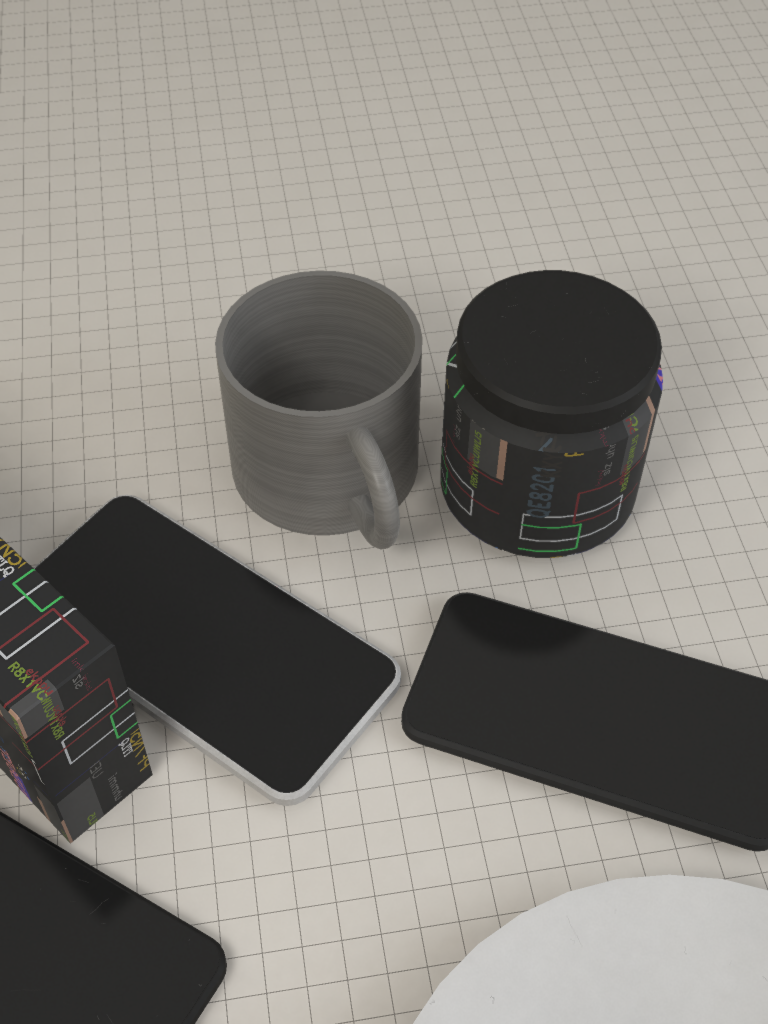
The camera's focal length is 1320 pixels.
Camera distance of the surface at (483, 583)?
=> 56 centimetres
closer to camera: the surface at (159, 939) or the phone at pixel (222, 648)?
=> the surface at (159, 939)
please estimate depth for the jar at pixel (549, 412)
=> 49 centimetres
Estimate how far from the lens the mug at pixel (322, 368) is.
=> 61 centimetres
